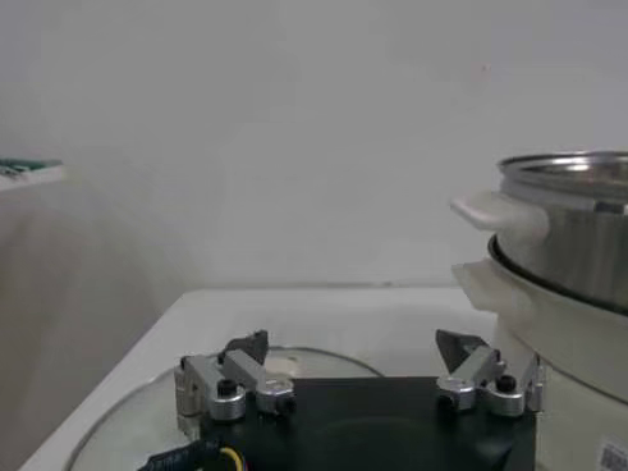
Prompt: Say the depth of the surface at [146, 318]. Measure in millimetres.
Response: It's 721 millimetres away.

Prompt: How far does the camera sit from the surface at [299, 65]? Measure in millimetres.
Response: 598 millimetres or so.

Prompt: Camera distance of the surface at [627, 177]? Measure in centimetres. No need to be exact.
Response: Maybe 38 centimetres.

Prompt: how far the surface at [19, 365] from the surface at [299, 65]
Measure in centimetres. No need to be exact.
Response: Just about 71 centimetres.

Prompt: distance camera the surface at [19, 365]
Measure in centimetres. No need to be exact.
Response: Depth: 76 centimetres.

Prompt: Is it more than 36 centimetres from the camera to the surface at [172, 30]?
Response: Yes

